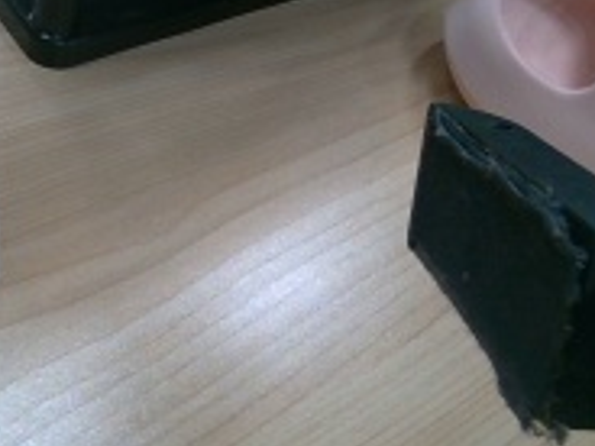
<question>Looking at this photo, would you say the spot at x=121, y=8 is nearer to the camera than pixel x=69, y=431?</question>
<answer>No.</answer>
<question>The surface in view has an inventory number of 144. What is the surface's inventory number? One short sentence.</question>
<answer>The surface's inventory number is 144.</answer>
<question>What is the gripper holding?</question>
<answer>Nothing that can be seen</answer>
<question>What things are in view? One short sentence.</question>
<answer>A light wood-grain surface, a glossy black object, a smooth pink object with a hollow, and a dark, worn-edged gripper finger are in view.</answer>
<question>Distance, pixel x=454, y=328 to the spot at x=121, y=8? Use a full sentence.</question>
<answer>A string stretched from pixel x=454, y=328 to the spot at x=121, y=8 would measure 17.0 cm.</answer>
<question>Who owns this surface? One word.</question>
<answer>Unknown</answer>
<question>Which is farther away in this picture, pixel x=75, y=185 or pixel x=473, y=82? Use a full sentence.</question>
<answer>Of pixel x=75, y=185 and pixel x=473, y=82, the more distant from the viewpoint is pixel x=473, y=82.</answer>
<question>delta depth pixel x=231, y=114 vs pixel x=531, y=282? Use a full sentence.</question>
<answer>The depth of pixel x=231, y=114 exceeds that of pixel x=531, y=282 by 18.0 cm.</answer>
